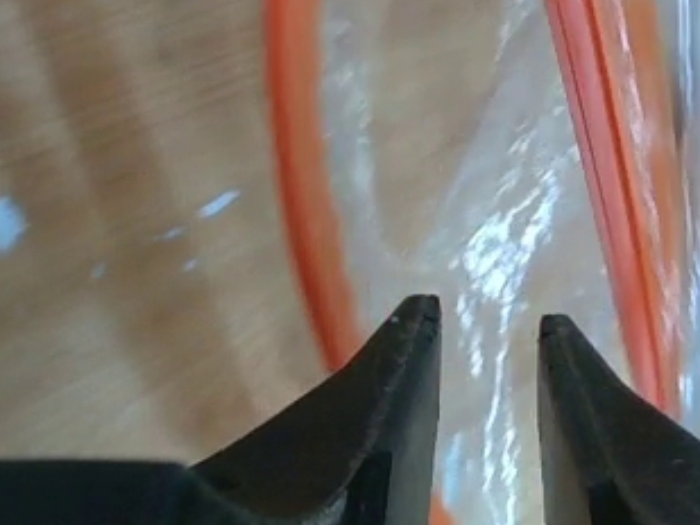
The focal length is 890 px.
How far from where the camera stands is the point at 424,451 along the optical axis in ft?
0.432

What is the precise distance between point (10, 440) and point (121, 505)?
0.141m

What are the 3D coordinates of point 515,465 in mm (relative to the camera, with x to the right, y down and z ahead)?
(48, 59, 256)

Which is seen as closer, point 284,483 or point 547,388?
point 284,483

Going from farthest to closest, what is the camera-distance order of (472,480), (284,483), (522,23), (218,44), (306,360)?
(472,480), (522,23), (306,360), (218,44), (284,483)

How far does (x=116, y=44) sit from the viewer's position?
0.164 metres

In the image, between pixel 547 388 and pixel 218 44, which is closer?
pixel 547 388

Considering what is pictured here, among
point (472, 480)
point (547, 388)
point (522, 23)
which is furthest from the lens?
point (472, 480)

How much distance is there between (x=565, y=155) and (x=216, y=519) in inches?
8.50

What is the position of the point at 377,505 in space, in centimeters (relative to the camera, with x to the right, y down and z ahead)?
(0.3, 2.2, 8.1)

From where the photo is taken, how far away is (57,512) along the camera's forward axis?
36mm

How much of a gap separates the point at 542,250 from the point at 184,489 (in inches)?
8.52

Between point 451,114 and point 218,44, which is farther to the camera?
point 451,114

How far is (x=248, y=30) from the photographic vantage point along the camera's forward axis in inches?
7.05

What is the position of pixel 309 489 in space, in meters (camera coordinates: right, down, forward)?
(-0.003, 0.018, 0.074)

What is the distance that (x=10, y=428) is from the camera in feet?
0.544

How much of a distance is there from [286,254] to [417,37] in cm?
6.0

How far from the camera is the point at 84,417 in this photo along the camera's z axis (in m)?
0.174

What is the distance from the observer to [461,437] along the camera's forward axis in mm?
241

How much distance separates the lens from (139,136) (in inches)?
6.69

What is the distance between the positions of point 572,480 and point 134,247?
109 millimetres

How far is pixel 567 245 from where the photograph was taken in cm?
25.4

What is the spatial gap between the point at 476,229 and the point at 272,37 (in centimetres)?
8.0
